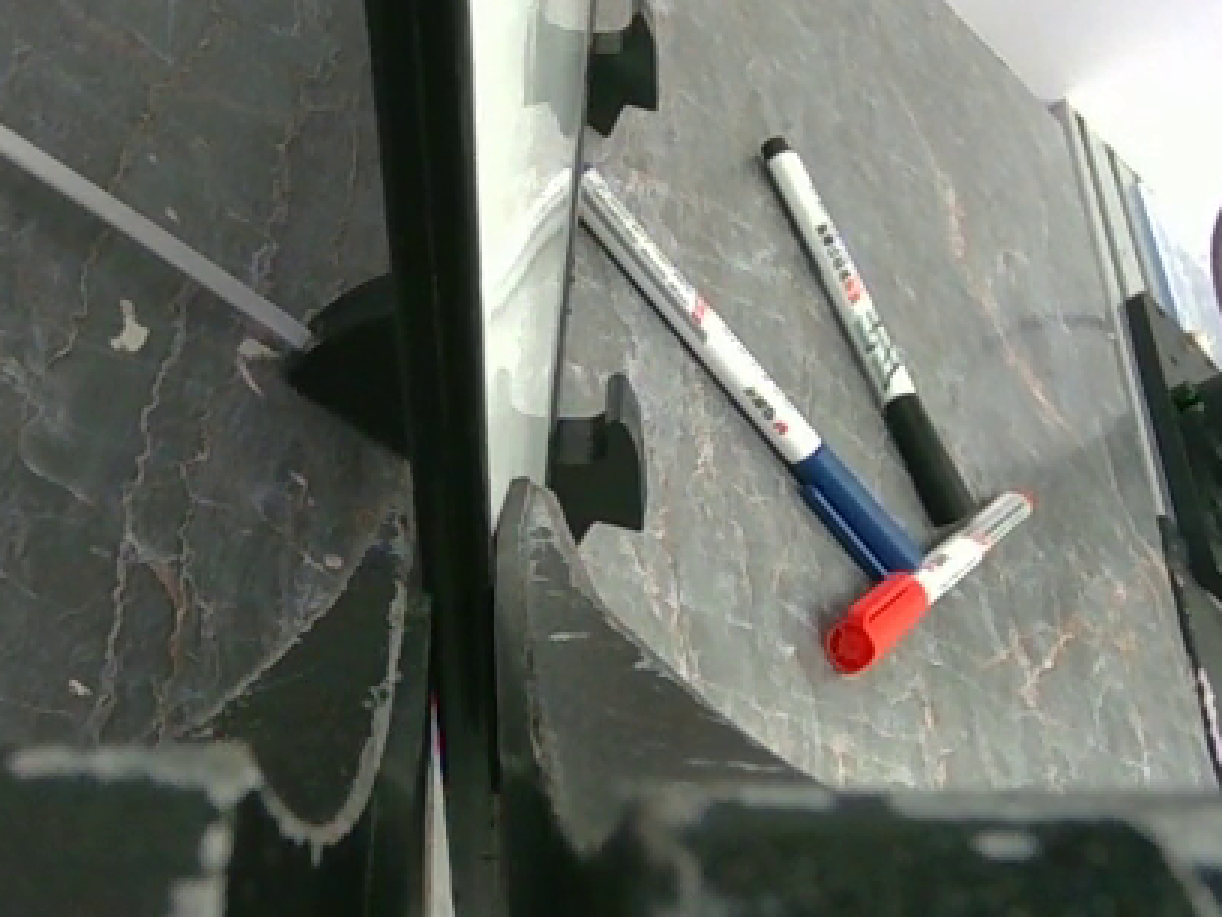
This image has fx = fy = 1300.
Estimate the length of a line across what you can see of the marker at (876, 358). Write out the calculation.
Actual span ≈ 13.6 cm
Edges: (766, 143), (959, 519)
Apparent span = √((959 − 766)² + (519 − 143)²) = 423 px
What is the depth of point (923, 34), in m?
0.67
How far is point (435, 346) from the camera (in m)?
0.09
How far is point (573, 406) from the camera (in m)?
0.29
